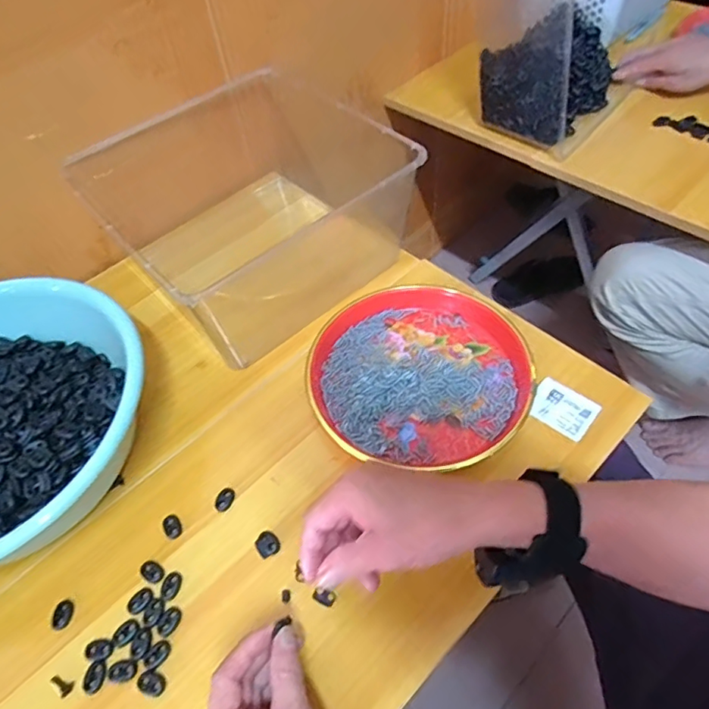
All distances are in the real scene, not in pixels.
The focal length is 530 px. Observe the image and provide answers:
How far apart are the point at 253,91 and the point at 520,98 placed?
0.361m

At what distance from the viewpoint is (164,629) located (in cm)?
42.4

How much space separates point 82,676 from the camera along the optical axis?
15.94 inches

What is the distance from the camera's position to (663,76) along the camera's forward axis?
30.09 inches

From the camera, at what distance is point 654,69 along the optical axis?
76.1 centimetres

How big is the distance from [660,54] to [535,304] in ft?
1.834

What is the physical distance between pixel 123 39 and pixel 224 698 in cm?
60.1

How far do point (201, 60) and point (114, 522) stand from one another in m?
0.499

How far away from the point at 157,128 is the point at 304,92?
0.710ft

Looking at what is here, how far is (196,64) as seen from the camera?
1.963ft

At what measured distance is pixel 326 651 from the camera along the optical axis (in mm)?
408

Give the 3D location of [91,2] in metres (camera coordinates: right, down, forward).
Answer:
(-0.256, -0.342, 0.517)

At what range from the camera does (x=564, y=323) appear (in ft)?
3.923

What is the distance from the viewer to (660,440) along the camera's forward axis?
37.67 inches

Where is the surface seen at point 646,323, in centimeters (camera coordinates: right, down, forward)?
(39.9, -4.2, 72.6)

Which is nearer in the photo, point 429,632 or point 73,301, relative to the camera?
point 429,632

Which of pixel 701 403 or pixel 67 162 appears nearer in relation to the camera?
pixel 67 162

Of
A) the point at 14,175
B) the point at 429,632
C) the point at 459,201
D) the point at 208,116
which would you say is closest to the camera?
the point at 429,632

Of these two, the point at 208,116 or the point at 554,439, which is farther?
the point at 208,116

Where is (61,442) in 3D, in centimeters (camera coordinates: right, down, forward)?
(-26.3, 7.9, 47.8)

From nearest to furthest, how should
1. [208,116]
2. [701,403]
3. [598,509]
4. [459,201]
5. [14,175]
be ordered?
[598,509] → [14,175] → [208,116] → [701,403] → [459,201]

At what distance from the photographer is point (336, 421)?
1.689 ft

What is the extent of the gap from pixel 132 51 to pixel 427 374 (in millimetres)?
458
